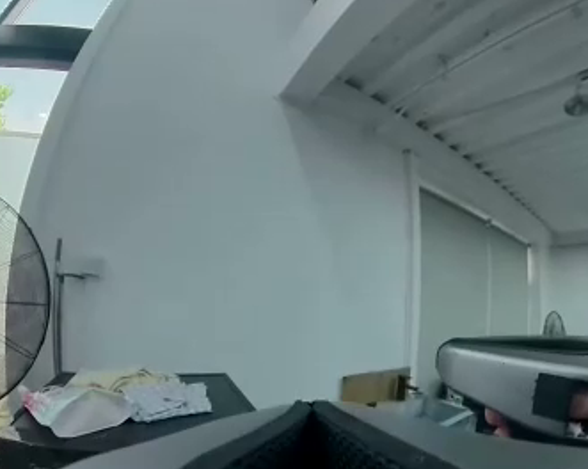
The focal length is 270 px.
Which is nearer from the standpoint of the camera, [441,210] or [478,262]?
[441,210]

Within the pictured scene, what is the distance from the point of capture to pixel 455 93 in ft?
5.598

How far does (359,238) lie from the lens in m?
1.706

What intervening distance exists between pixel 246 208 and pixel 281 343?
72.5cm

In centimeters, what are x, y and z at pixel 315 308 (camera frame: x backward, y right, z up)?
(-145.7, 11.9, -41.2)

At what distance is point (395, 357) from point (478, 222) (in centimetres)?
216.4

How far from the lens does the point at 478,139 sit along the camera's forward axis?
2167mm

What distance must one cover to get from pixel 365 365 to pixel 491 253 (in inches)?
100.67

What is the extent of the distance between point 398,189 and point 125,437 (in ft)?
6.907

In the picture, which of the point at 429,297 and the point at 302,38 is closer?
the point at 302,38

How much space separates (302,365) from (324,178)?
1.107 m

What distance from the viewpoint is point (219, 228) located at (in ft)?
4.202

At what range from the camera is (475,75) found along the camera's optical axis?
1498 mm

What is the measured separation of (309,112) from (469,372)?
1790 mm

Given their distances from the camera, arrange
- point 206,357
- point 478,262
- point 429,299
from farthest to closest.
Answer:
point 478,262
point 429,299
point 206,357

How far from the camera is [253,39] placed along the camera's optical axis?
1.568 m

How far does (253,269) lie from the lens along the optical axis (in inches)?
52.13

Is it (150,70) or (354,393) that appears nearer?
(150,70)

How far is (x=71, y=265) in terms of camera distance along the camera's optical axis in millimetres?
937

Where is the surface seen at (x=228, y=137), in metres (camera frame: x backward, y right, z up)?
(-1.383, -0.342, 0.512)

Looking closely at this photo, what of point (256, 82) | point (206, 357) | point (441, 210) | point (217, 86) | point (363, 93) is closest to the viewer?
point (206, 357)

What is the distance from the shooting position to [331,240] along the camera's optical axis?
158.8cm

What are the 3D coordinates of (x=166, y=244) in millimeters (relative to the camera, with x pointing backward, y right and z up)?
(-1148, -573, -33)
